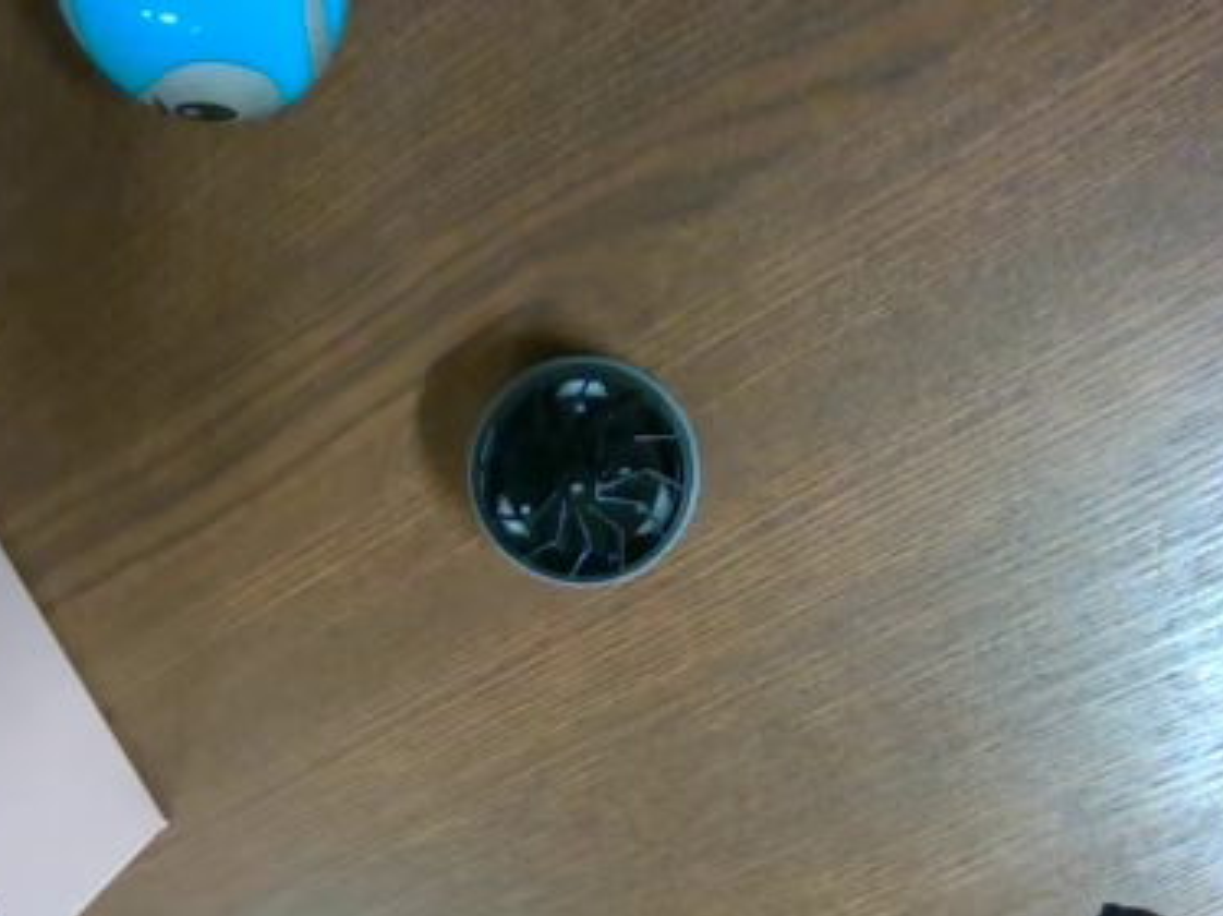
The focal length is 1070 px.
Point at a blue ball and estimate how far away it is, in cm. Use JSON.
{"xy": [220, 60], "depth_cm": 20.4}
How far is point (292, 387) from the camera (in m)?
0.267
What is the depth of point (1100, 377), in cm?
24.0
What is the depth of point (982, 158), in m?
0.232
